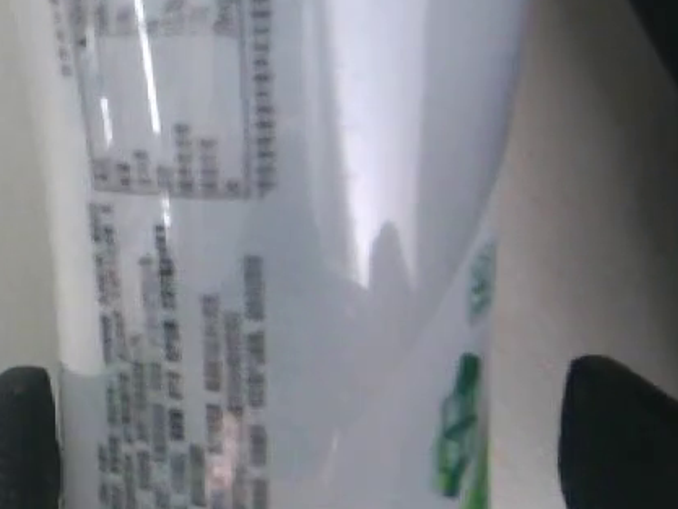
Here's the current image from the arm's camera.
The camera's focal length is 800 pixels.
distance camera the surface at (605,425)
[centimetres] 10.8 cm
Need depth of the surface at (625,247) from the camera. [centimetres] 16.3 cm
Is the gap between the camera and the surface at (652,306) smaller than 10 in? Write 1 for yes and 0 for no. 1
